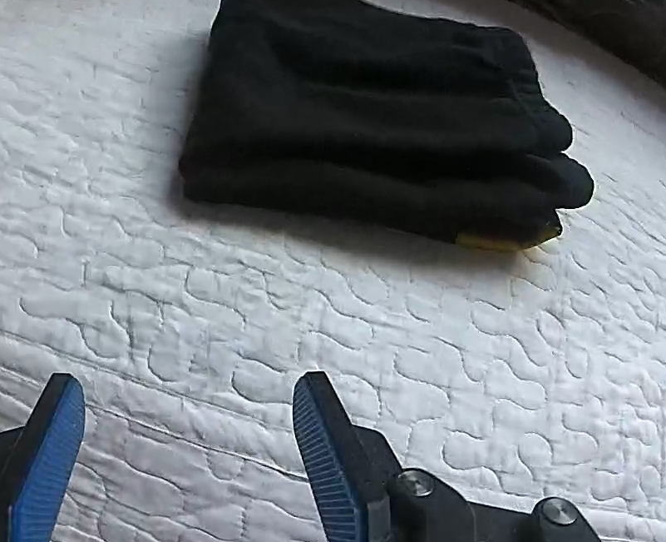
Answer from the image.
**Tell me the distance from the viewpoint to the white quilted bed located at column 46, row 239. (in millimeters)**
The white quilted bed located at column 46, row 239 sits about 191 millimeters away.

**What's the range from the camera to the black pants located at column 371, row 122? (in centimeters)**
22.4 centimeters.

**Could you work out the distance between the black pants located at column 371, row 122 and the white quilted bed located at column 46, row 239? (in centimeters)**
~15.1 centimeters

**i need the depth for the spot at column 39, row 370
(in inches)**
Looks like 6.7 inches.

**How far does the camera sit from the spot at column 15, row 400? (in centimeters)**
Maybe 16.6 centimeters.

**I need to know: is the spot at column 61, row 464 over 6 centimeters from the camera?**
yes

